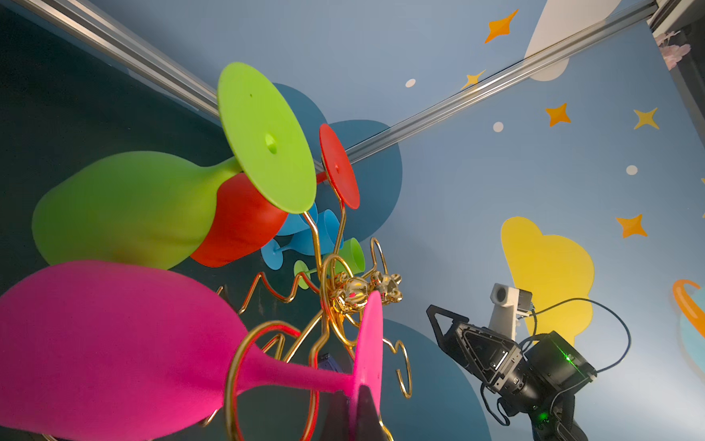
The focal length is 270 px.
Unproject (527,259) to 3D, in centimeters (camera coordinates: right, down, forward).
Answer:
(45.3, 9.9, 69.9)

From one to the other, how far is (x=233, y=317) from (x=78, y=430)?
0.063 m

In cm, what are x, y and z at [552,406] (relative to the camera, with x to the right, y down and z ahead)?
(29.0, 25.2, 37.2)

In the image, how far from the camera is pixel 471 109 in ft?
2.557

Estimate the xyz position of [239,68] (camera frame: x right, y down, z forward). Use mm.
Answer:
(-55, -68, 137)

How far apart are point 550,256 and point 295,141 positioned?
0.752 meters

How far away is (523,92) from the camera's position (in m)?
0.738

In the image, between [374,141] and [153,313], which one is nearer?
[153,313]

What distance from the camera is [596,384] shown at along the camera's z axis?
24.49 inches

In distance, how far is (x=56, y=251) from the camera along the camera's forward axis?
157mm

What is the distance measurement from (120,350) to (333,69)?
0.563 m

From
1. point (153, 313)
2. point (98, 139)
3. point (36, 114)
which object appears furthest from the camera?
point (98, 139)

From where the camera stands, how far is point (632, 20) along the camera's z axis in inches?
25.87

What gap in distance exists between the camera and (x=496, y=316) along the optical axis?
1.359ft

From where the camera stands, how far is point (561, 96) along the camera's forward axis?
0.707 metres

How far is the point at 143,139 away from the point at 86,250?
336 millimetres

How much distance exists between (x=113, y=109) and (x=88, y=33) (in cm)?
9.7

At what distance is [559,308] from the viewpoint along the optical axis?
26.12 inches

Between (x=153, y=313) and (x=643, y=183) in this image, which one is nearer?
(x=153, y=313)

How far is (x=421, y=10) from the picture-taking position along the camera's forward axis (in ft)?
1.626

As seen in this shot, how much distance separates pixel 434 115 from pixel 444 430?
83.9cm

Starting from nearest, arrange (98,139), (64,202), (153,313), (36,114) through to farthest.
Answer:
(153,313) < (64,202) < (36,114) < (98,139)

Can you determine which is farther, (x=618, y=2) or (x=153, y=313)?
(x=618, y=2)
